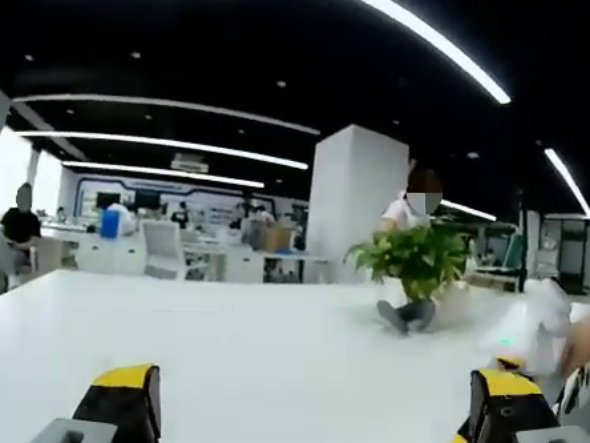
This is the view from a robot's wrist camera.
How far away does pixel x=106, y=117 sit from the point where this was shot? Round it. Approximately 339 centimeters.
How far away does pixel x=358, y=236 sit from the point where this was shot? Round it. Approximately 297 centimeters.
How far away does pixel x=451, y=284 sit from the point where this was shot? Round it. Approximately 68 centimeters.
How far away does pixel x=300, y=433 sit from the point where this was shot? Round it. Approximately 26 centimeters.
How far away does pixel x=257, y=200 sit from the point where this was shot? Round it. Approximately 500 centimeters.
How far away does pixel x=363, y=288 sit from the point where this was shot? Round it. Approximately 131 centimeters.
